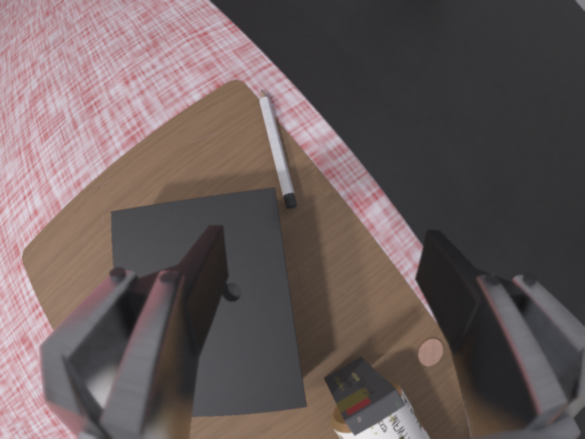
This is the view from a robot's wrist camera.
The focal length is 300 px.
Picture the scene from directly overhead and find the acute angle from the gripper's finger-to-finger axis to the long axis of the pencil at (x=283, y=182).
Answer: 74°
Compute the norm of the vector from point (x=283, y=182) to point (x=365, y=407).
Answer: 15.5 centimetres
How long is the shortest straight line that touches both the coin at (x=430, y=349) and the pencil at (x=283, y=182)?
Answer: 14.5 centimetres
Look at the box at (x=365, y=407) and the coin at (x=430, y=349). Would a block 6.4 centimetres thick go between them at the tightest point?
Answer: no
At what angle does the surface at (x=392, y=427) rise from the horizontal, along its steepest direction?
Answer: 13°
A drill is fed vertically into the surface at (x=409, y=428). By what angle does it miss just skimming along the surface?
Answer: 55°
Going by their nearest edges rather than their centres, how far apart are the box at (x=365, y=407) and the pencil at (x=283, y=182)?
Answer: 12.0 centimetres
